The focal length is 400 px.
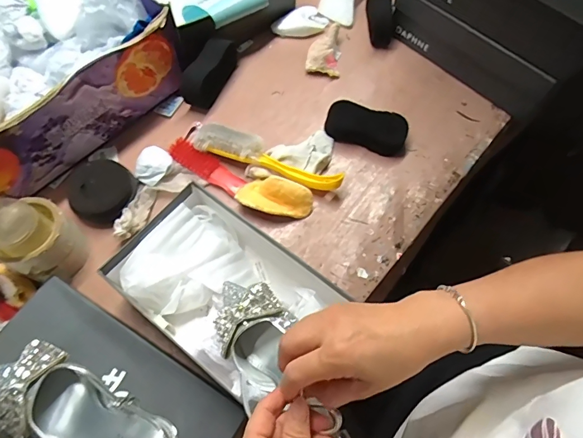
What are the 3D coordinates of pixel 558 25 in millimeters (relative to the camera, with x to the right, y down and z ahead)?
(334, -242, 504)

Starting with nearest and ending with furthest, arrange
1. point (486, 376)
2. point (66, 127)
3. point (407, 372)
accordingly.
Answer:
point (407, 372)
point (486, 376)
point (66, 127)

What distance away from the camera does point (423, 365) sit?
314 mm

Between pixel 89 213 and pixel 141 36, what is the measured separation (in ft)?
0.823

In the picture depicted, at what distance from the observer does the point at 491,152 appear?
2.250ft

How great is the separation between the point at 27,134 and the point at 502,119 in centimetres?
70.2

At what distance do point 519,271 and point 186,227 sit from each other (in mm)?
361

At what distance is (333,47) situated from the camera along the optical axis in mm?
700

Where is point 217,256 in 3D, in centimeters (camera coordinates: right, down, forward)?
(-9.4, 4.8, 51.5)

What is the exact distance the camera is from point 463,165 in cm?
62.3

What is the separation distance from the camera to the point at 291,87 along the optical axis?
69.0 centimetres

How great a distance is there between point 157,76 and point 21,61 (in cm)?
19.5

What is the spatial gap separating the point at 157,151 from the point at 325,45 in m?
0.339

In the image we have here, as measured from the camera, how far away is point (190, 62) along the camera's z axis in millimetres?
655

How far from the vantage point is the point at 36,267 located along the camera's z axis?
0.492m

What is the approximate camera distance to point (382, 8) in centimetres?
71.7

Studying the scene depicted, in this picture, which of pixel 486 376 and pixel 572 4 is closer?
pixel 486 376

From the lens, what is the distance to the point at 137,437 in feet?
1.220

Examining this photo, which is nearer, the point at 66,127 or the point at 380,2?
the point at 66,127

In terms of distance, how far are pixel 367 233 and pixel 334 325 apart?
28.2 centimetres

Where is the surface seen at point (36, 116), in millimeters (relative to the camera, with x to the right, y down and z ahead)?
(-323, -130, 511)

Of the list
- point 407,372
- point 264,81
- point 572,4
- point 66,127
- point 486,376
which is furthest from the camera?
point 264,81

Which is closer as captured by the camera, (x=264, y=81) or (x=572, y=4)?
(x=572, y=4)
